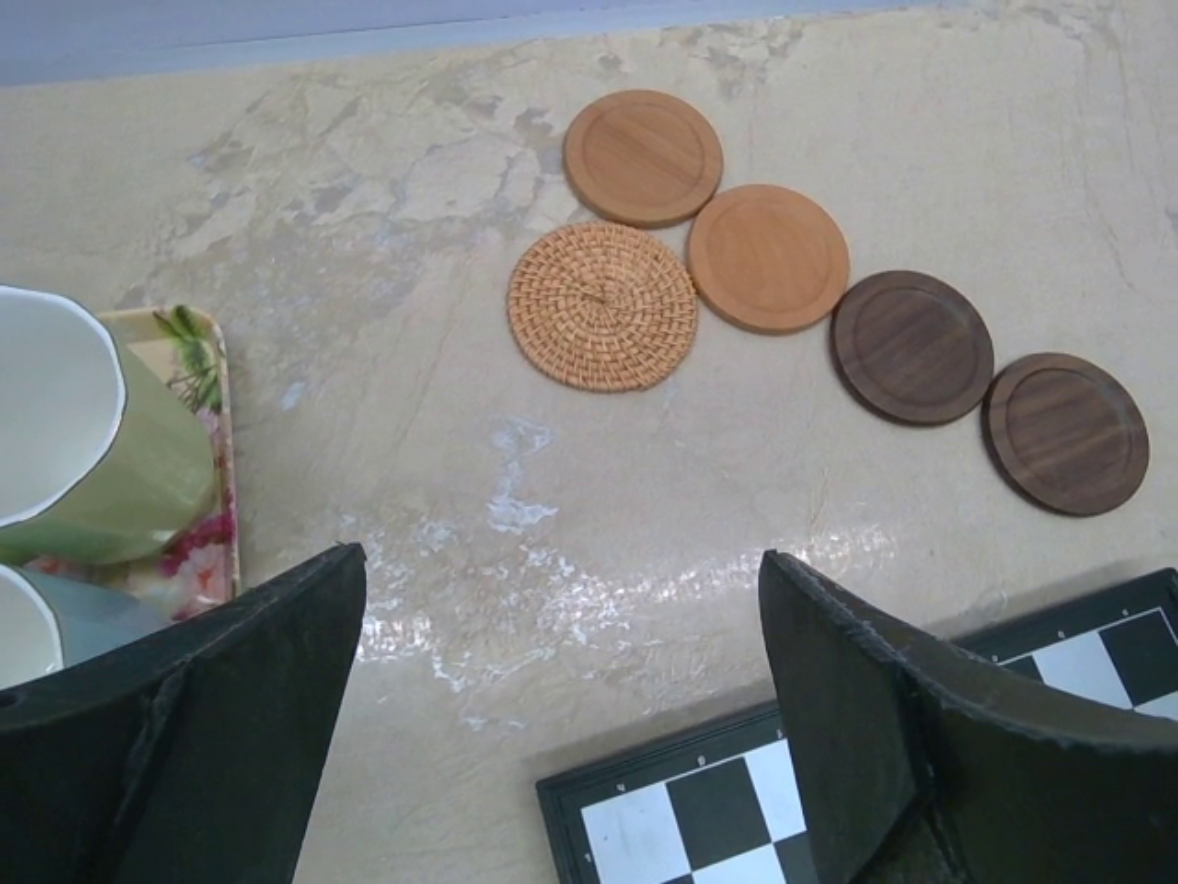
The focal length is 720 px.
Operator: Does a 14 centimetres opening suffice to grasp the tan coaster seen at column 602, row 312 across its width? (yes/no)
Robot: yes
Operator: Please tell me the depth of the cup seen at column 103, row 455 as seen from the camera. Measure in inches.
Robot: ~8.8 inches
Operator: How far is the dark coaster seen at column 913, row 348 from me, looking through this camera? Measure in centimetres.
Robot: ~38.1 centimetres
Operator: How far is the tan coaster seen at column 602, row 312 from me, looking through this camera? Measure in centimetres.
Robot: ~37.3 centimetres
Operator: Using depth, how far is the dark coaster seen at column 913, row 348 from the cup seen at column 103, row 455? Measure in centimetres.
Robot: ~36.3 centimetres
